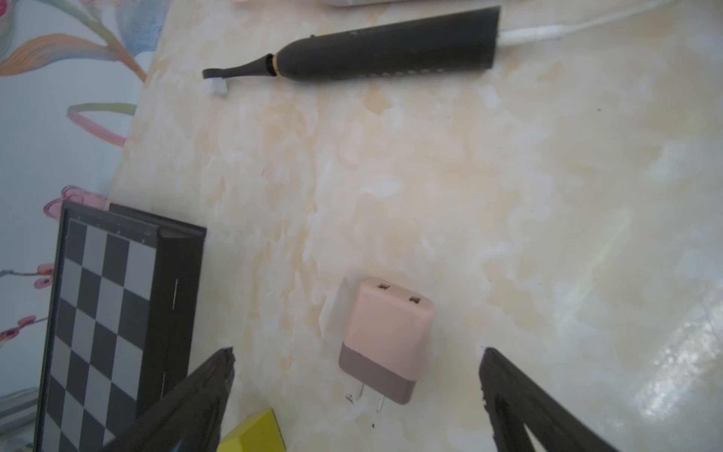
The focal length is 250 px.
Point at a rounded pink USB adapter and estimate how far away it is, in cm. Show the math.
Location: (392, 314)
Endpoints: (348, 328), (425, 351)
Size in pixels = sqrt((425 - 348)**2 + (351 - 328)**2) = 80 px
Real size ~ 3.9 cm
Distance = focal length * real size / size in pixels = 250 * 3.9 / 80 = 12.2 cm
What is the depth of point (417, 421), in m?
0.143
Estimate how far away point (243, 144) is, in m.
0.205
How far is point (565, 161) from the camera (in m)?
0.121
